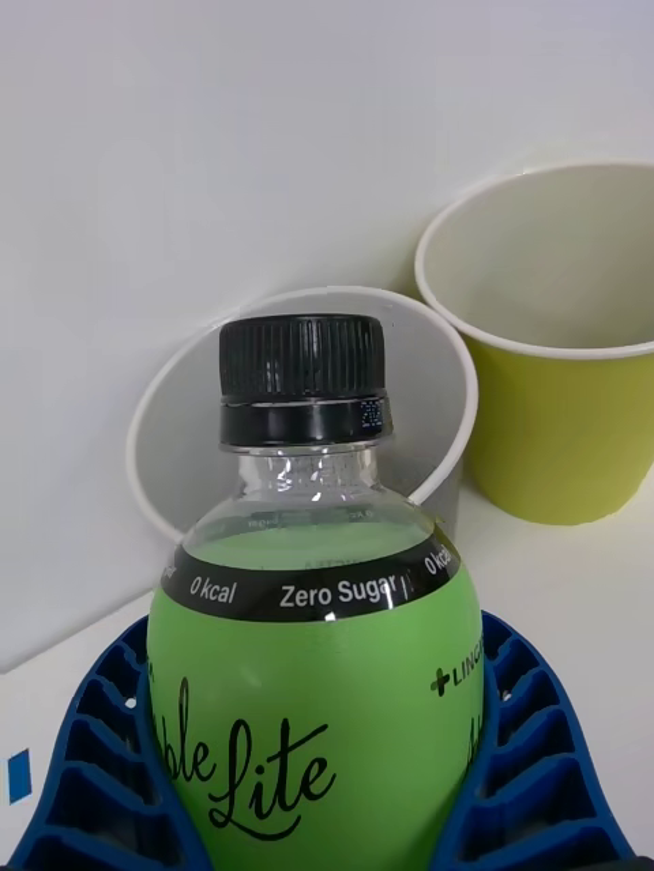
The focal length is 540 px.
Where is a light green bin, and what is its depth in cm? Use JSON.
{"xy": [559, 395], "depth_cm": 31.3}
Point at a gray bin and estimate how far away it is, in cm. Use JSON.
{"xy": [421, 366], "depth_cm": 35.7}
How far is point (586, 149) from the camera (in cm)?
42.3
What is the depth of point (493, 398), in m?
0.350
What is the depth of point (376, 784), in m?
0.080
